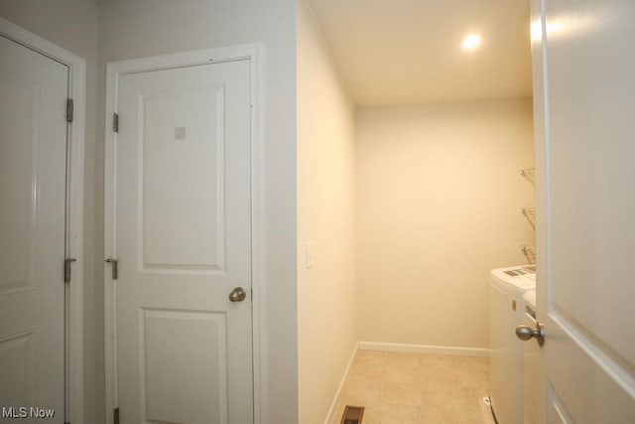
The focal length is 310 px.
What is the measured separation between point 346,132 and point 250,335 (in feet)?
6.40

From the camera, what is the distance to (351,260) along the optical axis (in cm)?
303

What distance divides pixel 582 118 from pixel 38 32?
2.08 metres

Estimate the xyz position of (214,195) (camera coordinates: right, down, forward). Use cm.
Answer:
(-50, -8, 151)

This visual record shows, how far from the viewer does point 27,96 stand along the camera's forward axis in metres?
1.39

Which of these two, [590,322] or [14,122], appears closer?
[590,322]

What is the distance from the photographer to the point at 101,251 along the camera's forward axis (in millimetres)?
1641

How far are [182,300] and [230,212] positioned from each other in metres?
0.51

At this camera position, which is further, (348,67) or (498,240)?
(498,240)

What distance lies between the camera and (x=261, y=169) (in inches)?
57.4

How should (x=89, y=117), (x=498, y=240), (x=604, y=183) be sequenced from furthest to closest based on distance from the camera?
(x=498, y=240), (x=89, y=117), (x=604, y=183)

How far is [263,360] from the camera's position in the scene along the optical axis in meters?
1.44

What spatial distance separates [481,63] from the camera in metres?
2.33

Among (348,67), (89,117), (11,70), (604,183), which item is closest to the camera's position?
(604,183)

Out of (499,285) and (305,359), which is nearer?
(305,359)

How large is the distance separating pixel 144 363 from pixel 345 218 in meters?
1.76

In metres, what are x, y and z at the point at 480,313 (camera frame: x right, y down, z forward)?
(1.59, 0.99, 3.04)

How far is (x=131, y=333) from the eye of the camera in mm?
1611

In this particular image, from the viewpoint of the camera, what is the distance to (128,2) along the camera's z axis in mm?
1651

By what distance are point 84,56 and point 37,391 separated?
64.3 inches

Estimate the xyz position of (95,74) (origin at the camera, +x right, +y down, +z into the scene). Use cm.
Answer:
(-119, -73, 167)

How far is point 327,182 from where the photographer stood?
2.08 metres

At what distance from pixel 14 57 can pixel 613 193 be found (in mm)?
2078
